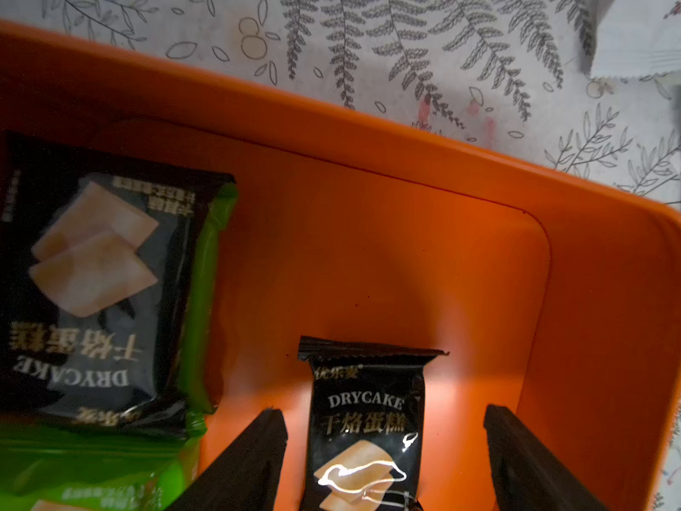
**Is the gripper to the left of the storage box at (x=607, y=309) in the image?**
Yes

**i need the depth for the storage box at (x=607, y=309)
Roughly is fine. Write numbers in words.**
Nine centimetres

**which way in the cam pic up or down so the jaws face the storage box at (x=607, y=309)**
Up

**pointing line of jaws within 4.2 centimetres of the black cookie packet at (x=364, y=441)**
Yes

